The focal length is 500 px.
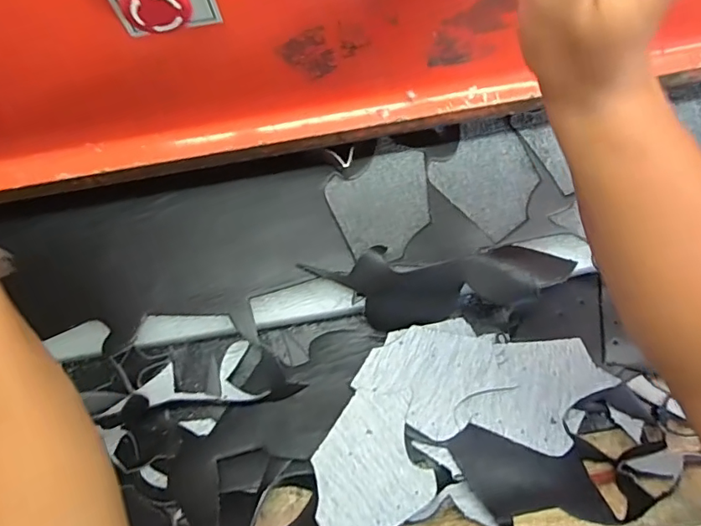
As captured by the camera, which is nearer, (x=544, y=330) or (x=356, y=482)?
(x=356, y=482)

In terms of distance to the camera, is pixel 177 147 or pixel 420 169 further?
pixel 420 169

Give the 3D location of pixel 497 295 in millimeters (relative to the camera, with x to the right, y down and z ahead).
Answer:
(137, 30, 471)

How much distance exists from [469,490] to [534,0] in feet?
1.221

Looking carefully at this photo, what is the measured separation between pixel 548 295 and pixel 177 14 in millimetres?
406

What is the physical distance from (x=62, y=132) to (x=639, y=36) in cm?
42.2

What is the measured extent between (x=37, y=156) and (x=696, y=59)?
1.949 feet

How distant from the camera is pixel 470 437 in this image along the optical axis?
0.447 meters

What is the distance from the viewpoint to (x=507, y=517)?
1.351ft

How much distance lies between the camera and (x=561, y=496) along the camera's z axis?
417mm

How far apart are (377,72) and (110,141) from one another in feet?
0.784

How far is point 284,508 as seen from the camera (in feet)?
1.456

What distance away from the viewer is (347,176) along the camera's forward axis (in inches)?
20.05

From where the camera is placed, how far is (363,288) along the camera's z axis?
469mm

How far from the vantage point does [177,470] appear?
0.451 metres

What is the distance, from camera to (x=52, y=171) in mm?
431

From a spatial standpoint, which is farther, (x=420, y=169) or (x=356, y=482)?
(x=420, y=169)

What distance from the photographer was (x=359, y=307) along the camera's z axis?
0.475 metres

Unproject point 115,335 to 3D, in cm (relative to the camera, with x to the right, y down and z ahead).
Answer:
(-22.1, 6.8, 46.8)

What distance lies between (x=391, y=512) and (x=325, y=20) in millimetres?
385

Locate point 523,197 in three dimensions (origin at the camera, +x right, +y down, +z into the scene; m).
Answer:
(0.171, -0.066, 0.502)
